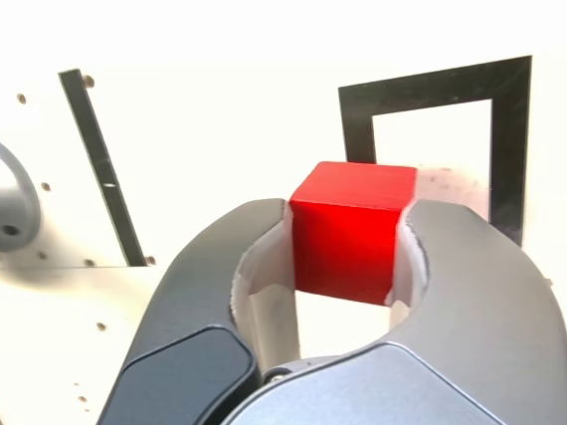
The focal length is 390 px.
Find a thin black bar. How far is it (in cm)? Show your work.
Location: (72, 82)
Opposite edges: (68, 71), (137, 266)
Size in the image = sqrt((137 - 68)^2 + (266 - 71)^2) = 207 px
True size: about 15.0 cm
Distance = focal length * true size / size in the image = 390 * 15.0 / 207 = 28.3 cm
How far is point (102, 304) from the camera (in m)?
0.35
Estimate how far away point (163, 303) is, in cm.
8.2
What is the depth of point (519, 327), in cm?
6.5
